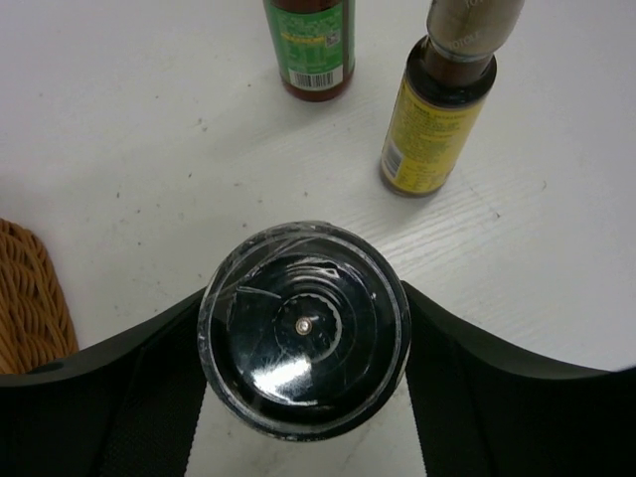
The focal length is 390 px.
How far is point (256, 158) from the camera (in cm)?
27.2
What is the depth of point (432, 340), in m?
0.10
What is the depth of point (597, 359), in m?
0.23
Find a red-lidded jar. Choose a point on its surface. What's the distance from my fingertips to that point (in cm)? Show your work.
Where the fingertips would meet: pixel (306, 292), depth ~ 14.9 cm
Red-lidded jar: pixel (312, 30), depth ~ 21.1 cm
Forward = object depth - fingertip depth = 21.1 - 14.9 = 6.2 cm
Right of the fingertips ~ 0.1 cm
Down from the fingertips ~ -13.4 cm
Straight-line distance = sqrt(forward**2 + right**2 + down**2) = sqrt(6.2**2 + 0.1**2 + (-13.4)**2) = 14.8 cm
